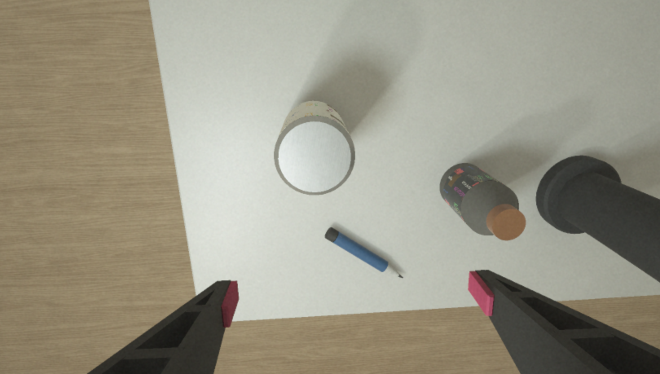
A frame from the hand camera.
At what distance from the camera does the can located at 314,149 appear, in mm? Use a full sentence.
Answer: The can located at 314,149 lies at roughly 327 mm from the camera.
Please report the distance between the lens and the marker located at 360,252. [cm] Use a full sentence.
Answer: The depth of the marker located at 360,252 is 47.6 cm.
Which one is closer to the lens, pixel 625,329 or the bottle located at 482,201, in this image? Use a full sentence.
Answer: Of the two, pixel 625,329 and the bottle located at 482,201, the one nearest the camera is the bottle located at 482,201.
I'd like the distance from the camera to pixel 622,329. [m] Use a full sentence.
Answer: In this image, the depth of pixel 622,329 is roughly 1.375 m.
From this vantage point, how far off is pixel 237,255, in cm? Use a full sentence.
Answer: From where the picture was taken, pixel 237,255 is about 48.6 cm away.
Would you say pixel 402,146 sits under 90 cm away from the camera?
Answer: yes
